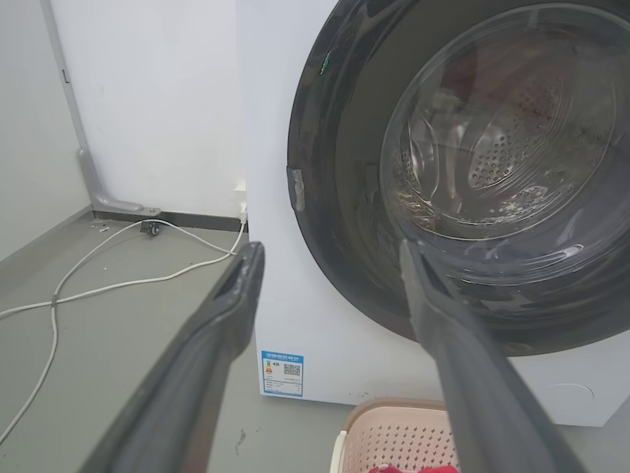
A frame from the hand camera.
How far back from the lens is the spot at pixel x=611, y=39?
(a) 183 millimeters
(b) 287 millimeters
(b) 287 millimeters
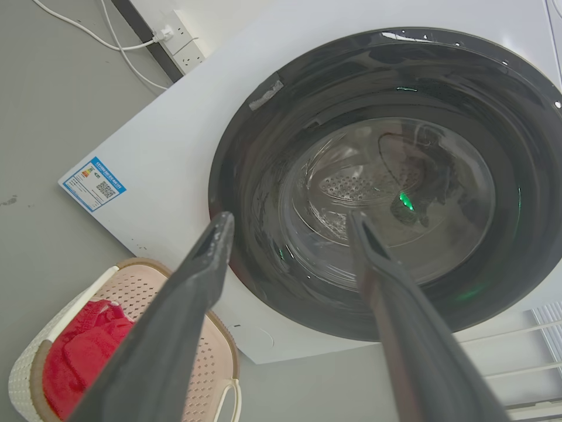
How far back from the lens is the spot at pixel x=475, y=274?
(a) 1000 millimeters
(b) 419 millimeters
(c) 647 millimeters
(b) 419 millimeters
